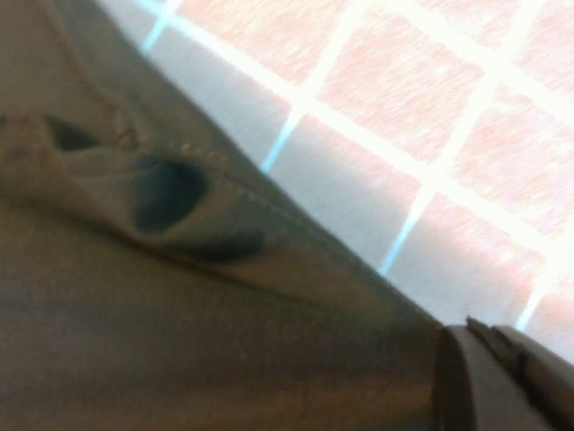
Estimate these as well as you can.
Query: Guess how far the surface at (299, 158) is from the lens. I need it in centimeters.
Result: 16.3 centimeters.
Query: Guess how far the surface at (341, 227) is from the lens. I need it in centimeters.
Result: 16.4 centimeters.
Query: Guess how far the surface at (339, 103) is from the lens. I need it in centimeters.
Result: 16.4 centimeters.
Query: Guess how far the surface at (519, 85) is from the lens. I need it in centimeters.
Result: 17.0 centimeters.
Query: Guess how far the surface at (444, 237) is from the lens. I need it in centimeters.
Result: 16.7 centimeters.
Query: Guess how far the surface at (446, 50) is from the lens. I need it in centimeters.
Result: 16.8 centimeters.
